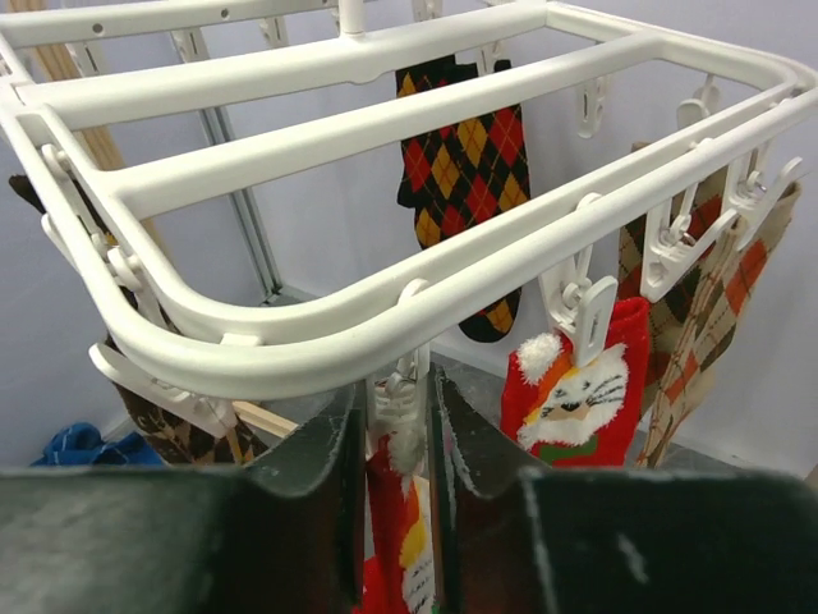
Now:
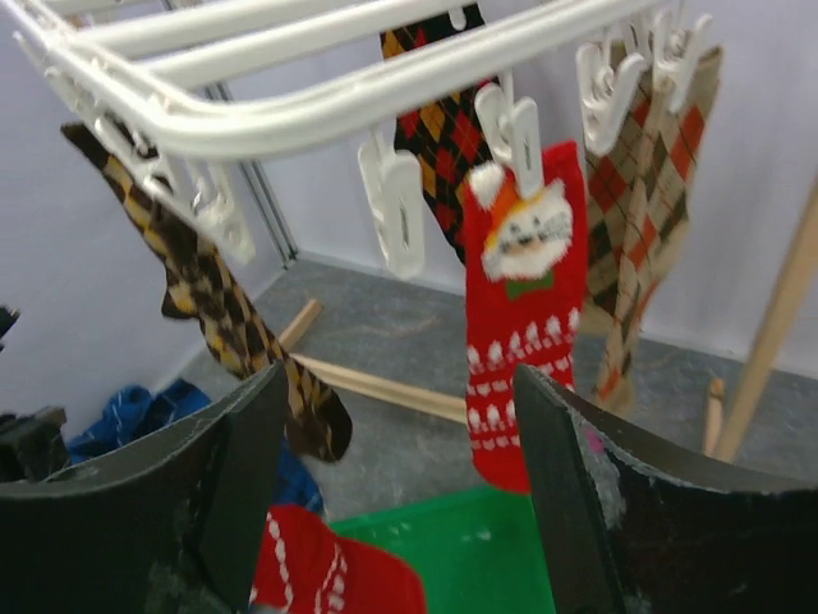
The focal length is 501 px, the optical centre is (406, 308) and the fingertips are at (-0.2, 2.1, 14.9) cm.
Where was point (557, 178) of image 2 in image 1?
[620, 342]
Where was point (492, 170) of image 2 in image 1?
[547, 341]
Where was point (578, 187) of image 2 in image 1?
[641, 348]
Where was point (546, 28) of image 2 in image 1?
[636, 197]
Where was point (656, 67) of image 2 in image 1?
[727, 203]
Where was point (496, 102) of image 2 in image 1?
[563, 267]
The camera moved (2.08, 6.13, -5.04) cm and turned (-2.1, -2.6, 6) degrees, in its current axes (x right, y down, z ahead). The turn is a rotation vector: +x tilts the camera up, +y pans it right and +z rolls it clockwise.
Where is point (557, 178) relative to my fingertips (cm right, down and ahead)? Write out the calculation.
In image 1: (620, 342)
Lens distortion: small
Corrected for the turn = (620, 342) rotated by (2.1, 2.6, -6) degrees = (649, 300)
Parallax in y = 300 - 178 = 122 px
Pixels from centre = 300 - 308 = -8 px
Depth = (focal length * move down - pixels from centre * move ahead) / parallax = (501 * 6.13 - (-8) * (-5.04)) / 122 = (3071.13 - 40.32) / 122 = 3030.81 / 122 = 24.8 cm
Right of the camera = (x - centre x) * depth / focal length = (557 - 406) * 24.8 / 501 = 7.5 cm
Down from the camera = (y - centre y) * depth / focal length = (178 - 308) * 24.8 / 501 = -6.4 cm
Offset = (right, down, depth) - fingertips = (7.5, -6.4, 24.8) - (-0.2, 2.1, 14.9) = (7.7, -8.5, 9.9) cm
Between the fingers? no
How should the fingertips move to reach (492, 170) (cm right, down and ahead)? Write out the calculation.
In image 1: (547, 341)
Lens distortion: small
Corrected for the turn = (547, 341) rotated by (2.1, 2.6, -6) degrees = (573, 307)
Parallax in y = 307 - 170 = 137 px
Pixels from centre = 307 - 308 = -1 px
Depth = (focal length * move down - pixels from centre * move ahead) / parallax = (501 * 6.13 - (-1) * (-5.04)) / 137 = (3071.13 - 5.04) / 137 = 3066.09 / 137 = 22.4 cm
Right of the camera = (x - centre x) * depth / focal length = (492 - 406) * 22.4 / 501 = 3.8 cm
Down from the camera = (y - centre y) * depth / focal length = (170 - 308) * 22.4 / 501 = -6.2 cm
Offset = (right, down, depth) - fingertips = (3.8, -6.2, 22.4) - (-0.2, 2.1, 14.9) = (4.0, -8.3, 7.5) cm
Between the fingers? no
